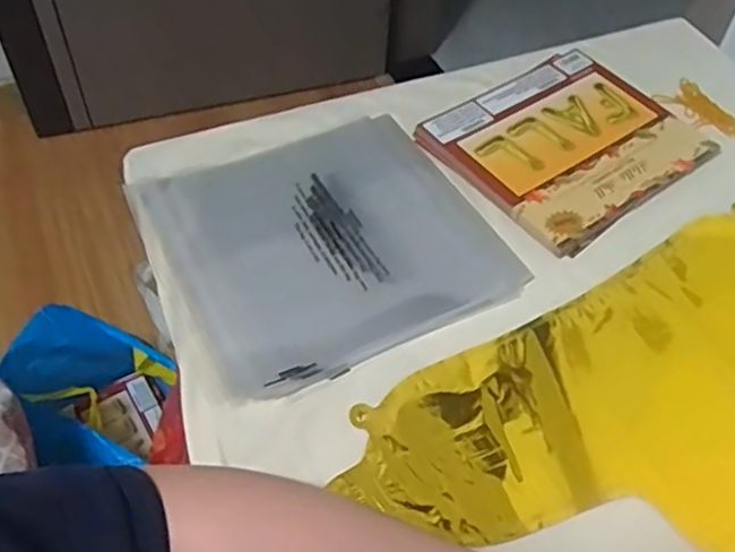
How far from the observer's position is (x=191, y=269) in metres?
0.551

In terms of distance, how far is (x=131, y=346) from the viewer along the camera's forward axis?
1129 millimetres

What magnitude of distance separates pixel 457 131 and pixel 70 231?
1.185 metres

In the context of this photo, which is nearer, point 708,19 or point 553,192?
point 553,192

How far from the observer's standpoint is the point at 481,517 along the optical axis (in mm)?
426

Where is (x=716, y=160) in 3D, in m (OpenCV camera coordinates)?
(0.288, -0.096, 0.610)

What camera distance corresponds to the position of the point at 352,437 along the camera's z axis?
451 mm

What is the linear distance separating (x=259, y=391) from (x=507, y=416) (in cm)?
15.4

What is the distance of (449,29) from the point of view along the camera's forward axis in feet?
7.262

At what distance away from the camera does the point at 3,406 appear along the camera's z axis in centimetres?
83.3

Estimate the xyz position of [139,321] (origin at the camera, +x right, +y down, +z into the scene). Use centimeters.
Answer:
(-51.2, 10.2, 168.7)

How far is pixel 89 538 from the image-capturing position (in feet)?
1.079

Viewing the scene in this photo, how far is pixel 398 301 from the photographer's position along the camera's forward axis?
510mm

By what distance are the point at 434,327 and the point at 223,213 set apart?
19.0cm

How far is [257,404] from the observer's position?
0.461m

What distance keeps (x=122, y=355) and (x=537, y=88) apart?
2.564 feet

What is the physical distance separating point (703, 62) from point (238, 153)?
0.459 metres

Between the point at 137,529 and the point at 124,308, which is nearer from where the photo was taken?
the point at 137,529

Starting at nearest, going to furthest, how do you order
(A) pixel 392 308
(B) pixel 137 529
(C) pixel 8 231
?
1. (B) pixel 137 529
2. (A) pixel 392 308
3. (C) pixel 8 231

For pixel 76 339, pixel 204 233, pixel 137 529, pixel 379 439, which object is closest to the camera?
pixel 137 529

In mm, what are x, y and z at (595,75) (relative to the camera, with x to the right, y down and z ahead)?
(209, -184, 677)

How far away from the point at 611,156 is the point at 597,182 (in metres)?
0.037
